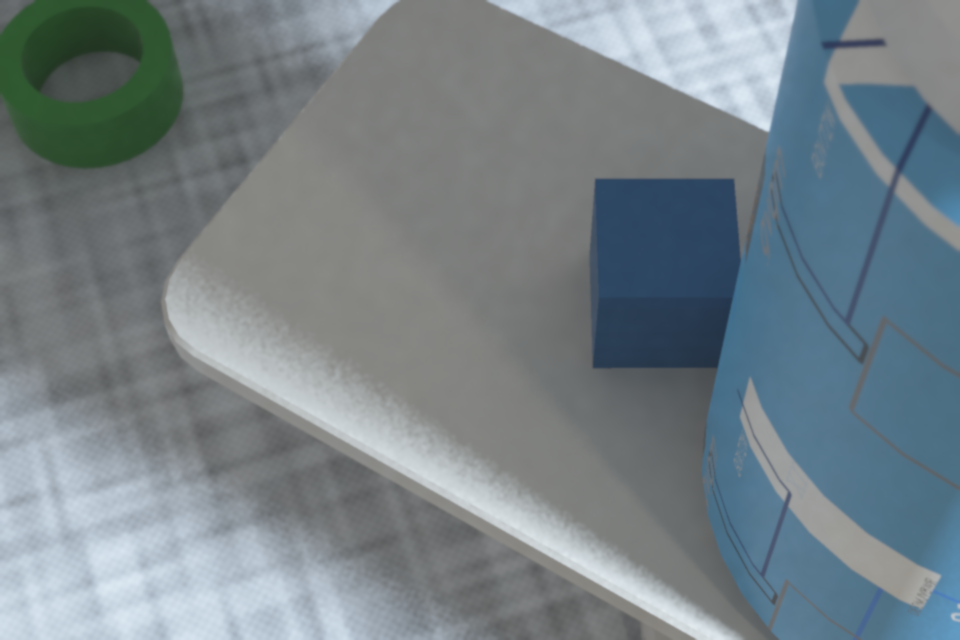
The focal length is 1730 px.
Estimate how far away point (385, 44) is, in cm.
35.6
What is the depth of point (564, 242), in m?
0.33
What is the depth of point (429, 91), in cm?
34.9
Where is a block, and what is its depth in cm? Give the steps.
Pixel: (662, 271)
Edge pixels: (665, 178), (665, 367)
Size in pixels = 367 - 178 = 189 px
Real size ~ 3.5 cm
Distance = focal length * real size / size in pixels = 1730 * 3.5 / 189 = 32.0 cm
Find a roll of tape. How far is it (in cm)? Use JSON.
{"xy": [103, 119], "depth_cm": 44.2}
